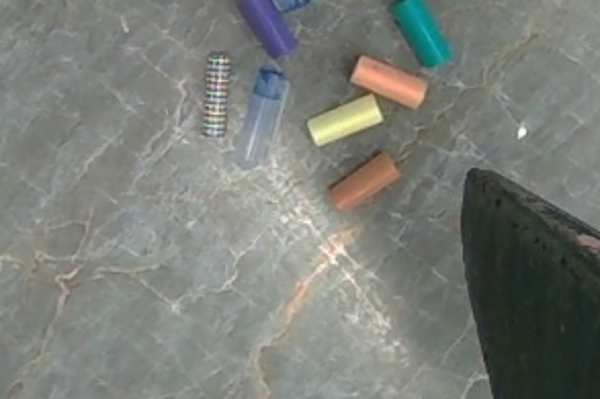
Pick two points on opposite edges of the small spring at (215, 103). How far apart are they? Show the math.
Physical size ≈ 3.5 cm
Edge pixels: (214, 135), (219, 54)
Size in pixels = √((219 − 214)² + (135 − 54)²) = 81 px
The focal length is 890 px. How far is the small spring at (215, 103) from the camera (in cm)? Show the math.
Distance = focal length × physical size ÷ size in pixels = 890 × 3.5 ÷ 81 = 38.5 cm
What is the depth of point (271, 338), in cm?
39.4
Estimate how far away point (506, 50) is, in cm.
36.9
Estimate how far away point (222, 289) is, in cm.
39.5
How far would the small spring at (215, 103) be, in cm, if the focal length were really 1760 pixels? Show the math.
Distance = focal length × physical size ÷ size in pixels = 1760 × 3.5 ÷ 81 = 76.0 cm
